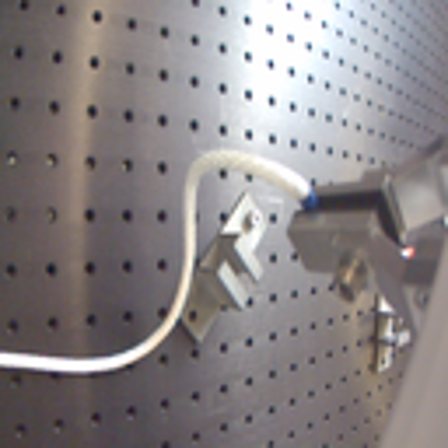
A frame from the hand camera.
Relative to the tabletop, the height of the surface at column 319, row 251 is 5.5 inches.
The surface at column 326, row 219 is 5.7 inches above the tabletop.
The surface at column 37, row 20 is 0.0 inches above the tabletop.
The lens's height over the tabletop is 8.8 inches.
